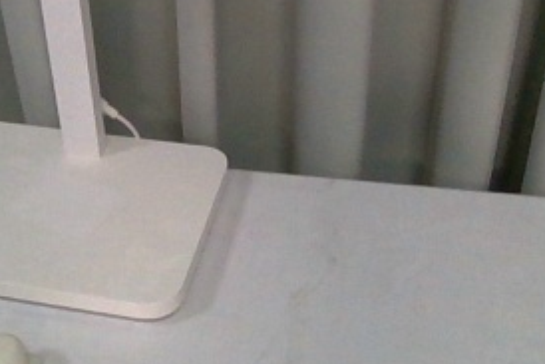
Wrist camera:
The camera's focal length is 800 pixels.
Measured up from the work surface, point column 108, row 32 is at 0.07m.
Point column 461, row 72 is 0.07m above the work surface.
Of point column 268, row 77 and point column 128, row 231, point column 128, row 231 is lower.
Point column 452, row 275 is 0.00m above the work surface.
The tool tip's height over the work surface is 0.27m.
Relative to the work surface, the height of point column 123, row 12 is 0.09m.
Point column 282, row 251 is 0.00m above the work surface.
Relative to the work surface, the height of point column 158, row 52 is 0.06m.
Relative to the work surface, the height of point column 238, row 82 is 0.04m.
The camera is 0.34m above the work surface.
